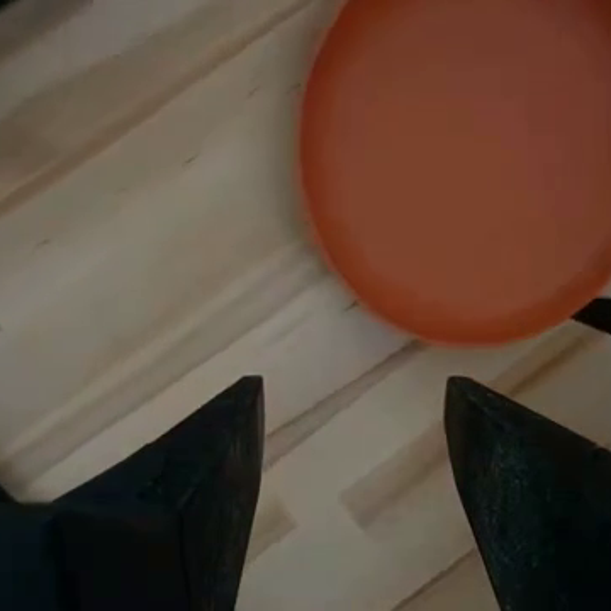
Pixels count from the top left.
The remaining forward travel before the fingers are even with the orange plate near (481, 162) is 20 cm.
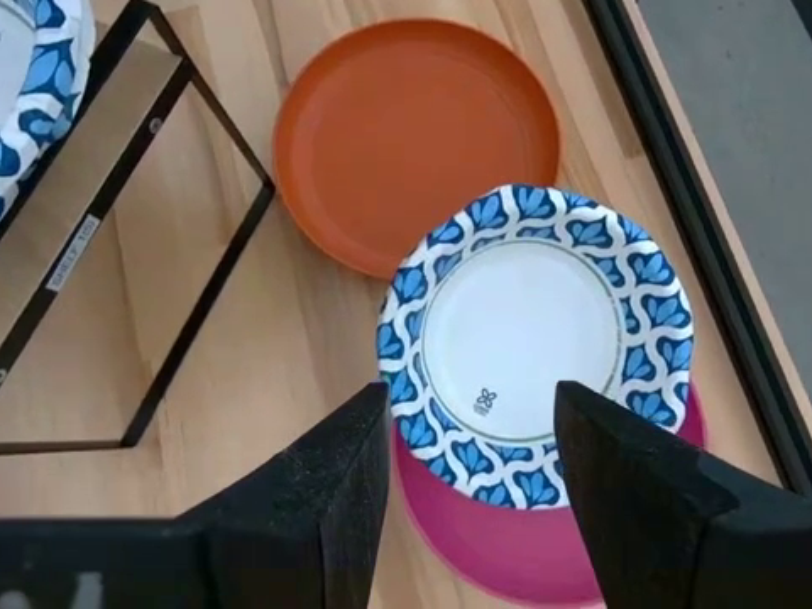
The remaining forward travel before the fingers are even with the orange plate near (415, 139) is 32 cm.
